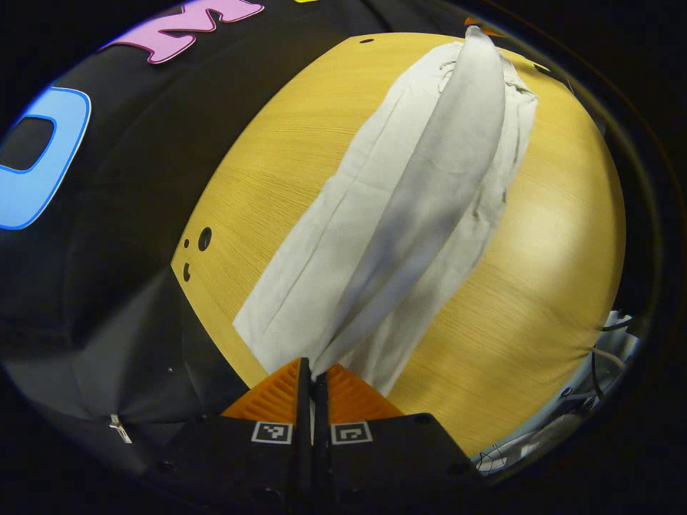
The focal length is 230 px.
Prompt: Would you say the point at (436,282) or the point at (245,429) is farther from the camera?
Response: The point at (436,282)

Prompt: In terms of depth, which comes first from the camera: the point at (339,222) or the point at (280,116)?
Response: The point at (339,222)

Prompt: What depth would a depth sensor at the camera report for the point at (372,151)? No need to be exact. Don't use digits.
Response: Ten inches

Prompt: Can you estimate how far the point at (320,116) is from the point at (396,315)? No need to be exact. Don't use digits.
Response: Sixteen inches

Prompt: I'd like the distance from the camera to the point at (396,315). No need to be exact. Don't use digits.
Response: Eight inches

